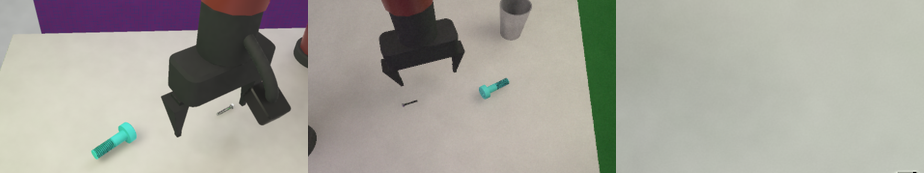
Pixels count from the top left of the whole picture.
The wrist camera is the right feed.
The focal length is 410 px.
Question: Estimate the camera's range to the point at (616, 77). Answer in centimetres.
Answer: 13.9

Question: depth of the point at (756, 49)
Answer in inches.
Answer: 5.7

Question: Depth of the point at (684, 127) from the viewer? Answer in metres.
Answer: 0.152

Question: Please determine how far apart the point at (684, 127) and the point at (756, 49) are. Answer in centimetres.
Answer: 4.0

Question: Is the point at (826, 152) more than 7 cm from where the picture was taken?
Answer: Yes

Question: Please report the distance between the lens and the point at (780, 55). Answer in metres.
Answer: 0.147

